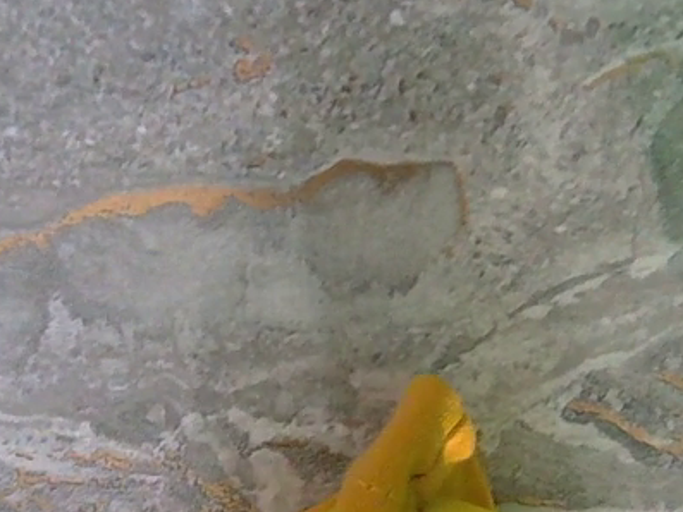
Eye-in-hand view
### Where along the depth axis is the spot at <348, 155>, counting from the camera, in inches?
about 3.3 in

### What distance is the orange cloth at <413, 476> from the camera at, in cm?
about 8.3 cm

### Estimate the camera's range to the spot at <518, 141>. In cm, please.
about 8.1 cm

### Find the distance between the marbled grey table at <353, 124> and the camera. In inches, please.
about 3.2 in

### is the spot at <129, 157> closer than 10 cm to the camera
yes

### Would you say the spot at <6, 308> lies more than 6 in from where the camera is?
no

